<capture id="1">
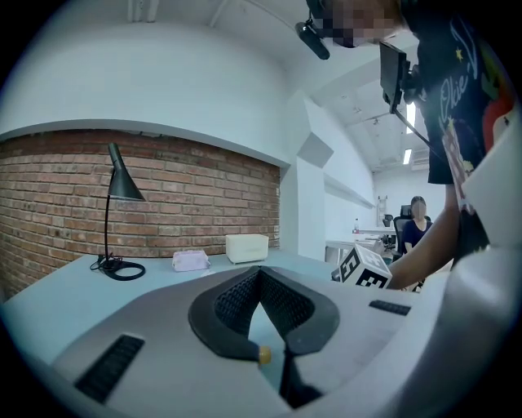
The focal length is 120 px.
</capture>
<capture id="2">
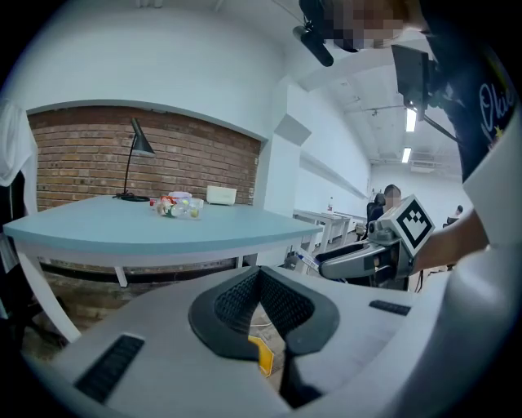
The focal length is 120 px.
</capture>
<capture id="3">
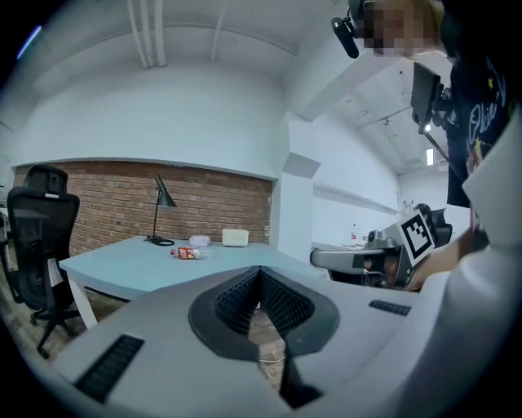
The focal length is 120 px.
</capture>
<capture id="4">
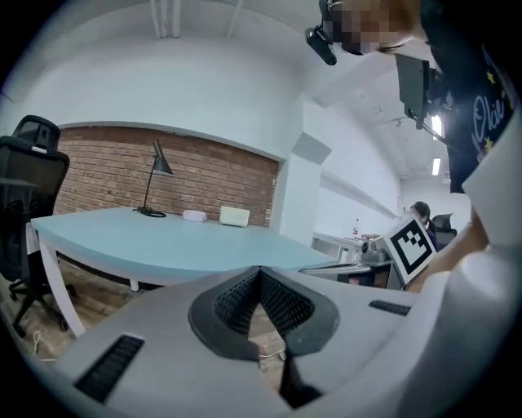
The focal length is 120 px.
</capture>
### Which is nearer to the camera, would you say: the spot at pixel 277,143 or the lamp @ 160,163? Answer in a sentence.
Between the spot at pixel 277,143 and the lamp @ 160,163, the one more in the foreground is the lamp @ 160,163.

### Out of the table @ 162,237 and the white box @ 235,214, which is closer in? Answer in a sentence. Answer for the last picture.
When the table @ 162,237 and the white box @ 235,214 are compared by distance to the camera, the closer is the table.

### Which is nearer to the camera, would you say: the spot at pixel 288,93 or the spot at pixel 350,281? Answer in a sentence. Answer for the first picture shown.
Of the spot at pixel 288,93 and the spot at pixel 350,281, nearest the camera position is the spot at pixel 350,281.

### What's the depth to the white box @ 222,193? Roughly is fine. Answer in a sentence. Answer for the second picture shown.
In camera coordinates, the white box @ 222,193 has a depth of 0.83 meters.

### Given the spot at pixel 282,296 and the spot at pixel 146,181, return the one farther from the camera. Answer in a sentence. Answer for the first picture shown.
When the spot at pixel 282,296 and the spot at pixel 146,181 are compared by camera distance, the farther is the spot at pixel 146,181.

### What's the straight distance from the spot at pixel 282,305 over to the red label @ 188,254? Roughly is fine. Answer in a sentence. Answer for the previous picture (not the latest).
The segment joining the spot at pixel 282,305 and the red label @ 188,254 has a length of 0.64 meters.

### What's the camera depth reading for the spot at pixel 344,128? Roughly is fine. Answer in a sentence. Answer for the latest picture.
The photo places the spot at pixel 344,128 at a depth of 1.52 meters.

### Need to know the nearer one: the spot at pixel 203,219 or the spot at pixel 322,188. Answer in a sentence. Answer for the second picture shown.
Between the spot at pixel 203,219 and the spot at pixel 322,188, the one that comes first in depth is the spot at pixel 203,219.

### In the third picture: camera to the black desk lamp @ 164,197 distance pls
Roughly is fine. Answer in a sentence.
The range from the camera to the black desk lamp @ 164,197 is 0.75 meters.

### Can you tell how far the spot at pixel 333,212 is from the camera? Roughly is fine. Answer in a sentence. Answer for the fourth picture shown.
In camera coordinates, the spot at pixel 333,212 has a depth of 1.57 meters.

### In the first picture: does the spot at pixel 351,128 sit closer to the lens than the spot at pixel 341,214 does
No.

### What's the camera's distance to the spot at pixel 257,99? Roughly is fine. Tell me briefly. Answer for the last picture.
The spot at pixel 257,99 sits 0.96 meters from the camera.

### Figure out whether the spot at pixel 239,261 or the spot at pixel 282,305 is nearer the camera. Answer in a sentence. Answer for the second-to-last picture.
Of the spot at pixel 282,305 and the spot at pixel 239,261, the camera is closer to the spot at pixel 282,305.

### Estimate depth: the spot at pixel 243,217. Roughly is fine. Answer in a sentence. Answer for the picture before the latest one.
The spot at pixel 243,217 is at a depth of 1.18 meters.

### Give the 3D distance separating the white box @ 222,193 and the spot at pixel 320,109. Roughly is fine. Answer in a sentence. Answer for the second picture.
The Euclidean distance from the white box @ 222,193 to the spot at pixel 320,109 measures 2.08 meters.

